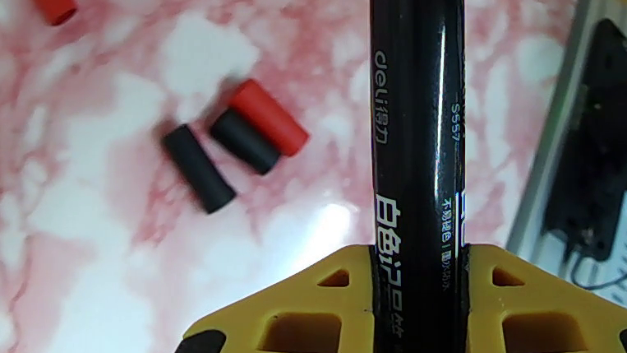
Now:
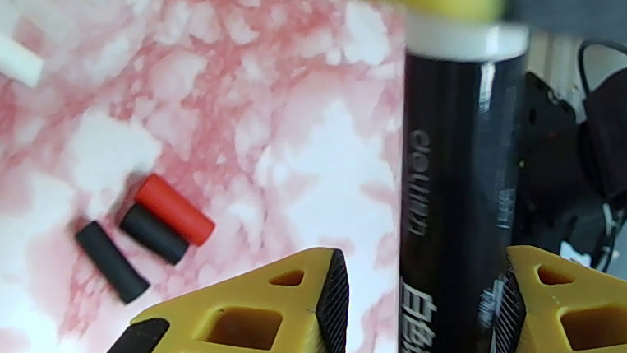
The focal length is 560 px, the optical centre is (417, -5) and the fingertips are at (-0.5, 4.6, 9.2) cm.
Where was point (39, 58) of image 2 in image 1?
out of view
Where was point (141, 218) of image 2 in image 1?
[234, 124]
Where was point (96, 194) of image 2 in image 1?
[187, 98]
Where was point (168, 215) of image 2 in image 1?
[262, 122]
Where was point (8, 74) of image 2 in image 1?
out of view
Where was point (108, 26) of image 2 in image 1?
out of view
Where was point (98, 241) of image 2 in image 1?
[186, 146]
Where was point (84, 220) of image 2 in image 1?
[172, 124]
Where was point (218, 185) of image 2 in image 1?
[312, 97]
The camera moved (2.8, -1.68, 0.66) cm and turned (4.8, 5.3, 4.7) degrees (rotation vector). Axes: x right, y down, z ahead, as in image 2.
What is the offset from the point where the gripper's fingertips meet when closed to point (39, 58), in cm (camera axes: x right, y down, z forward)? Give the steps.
Match in image 1: out of view, so can't triangulate
Depth by eye: about 20.7 cm
Right of the camera: about -17.3 cm
Down from the camera: about 2.9 cm
From the fingertips = (right, down, depth) - fingertips = (-17.3, 2.9, 20.7) - (-0.5, 4.6, 9.2) = (-16.8, -1.7, 11.5) cm
Between the fingers? no
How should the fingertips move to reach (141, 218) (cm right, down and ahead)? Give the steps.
Match in image 1: (234, 124)
Lens distortion: too large to triangulate
Depth by eye: about 20.4 cm
Right of the camera: about -12.0 cm
Down from the camera: about 9.7 cm
From the fingertips = (right, down, depth) - fingertips = (-12.0, 9.7, 20.4) - (-0.5, 4.6, 9.2) = (-11.5, 5.1, 11.2) cm
Between the fingers? no
